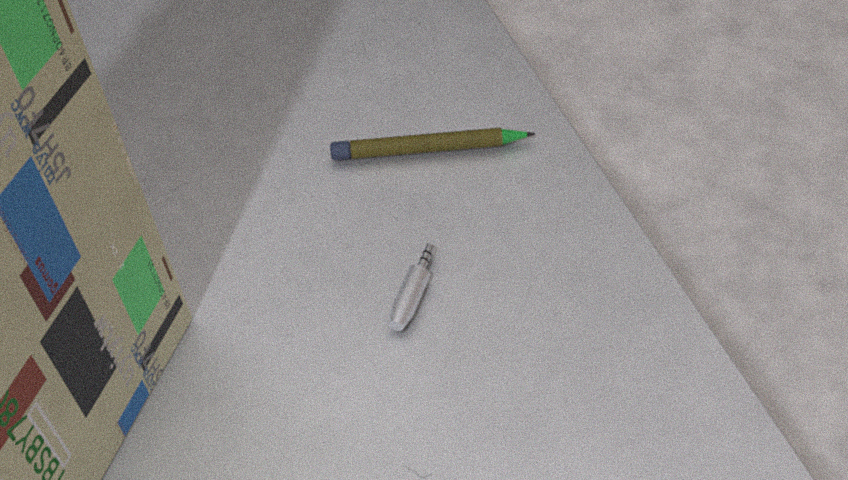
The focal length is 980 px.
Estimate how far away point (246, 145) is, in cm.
42.9
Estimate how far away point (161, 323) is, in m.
0.344
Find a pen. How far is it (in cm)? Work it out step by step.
Location: (424, 143)
Opposite edges: (330, 151), (534, 133)
Apparent size = √((534 − 330)² + (151 − 133)²) = 205 px
Actual size ≈ 8.6 cm
Distance = focal length × actual size ÷ apparent size = 980 × 8.6 ÷ 205 = 41.1 cm
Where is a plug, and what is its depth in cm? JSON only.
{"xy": [410, 291], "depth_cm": 35.9}
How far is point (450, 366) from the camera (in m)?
0.347
